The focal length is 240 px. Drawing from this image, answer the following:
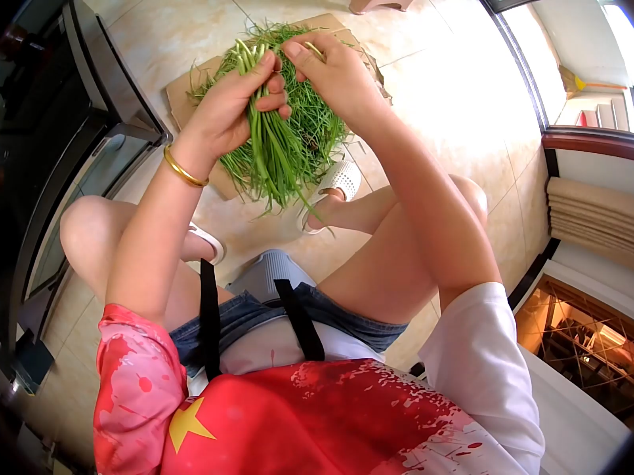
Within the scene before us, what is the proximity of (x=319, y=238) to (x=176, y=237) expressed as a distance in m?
0.539

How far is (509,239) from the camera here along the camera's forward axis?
100.0cm

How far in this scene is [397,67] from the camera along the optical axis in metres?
0.661

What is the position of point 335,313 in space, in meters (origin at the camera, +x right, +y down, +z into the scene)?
(0.031, 0.127, 0.395)

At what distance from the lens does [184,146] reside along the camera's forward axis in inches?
7.95

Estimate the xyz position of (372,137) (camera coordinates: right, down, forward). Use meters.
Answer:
(0.052, -0.093, 0.209)

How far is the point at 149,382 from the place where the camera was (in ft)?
0.508

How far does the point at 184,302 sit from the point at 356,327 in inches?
10.82

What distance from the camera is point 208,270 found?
15.93 inches

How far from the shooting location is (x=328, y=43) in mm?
182

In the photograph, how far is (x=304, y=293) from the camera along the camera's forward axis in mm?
481

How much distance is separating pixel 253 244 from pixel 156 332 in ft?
1.686

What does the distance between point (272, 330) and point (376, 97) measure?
13.34 inches

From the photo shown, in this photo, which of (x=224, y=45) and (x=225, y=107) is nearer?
(x=225, y=107)

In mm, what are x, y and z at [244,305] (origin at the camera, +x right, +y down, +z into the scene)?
(-131, 123, 414)

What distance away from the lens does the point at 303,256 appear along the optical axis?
0.739 metres

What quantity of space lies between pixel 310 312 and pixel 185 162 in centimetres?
29.3

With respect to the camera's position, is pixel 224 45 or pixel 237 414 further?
pixel 224 45

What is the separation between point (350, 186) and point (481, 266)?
496 mm

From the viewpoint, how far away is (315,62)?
186mm
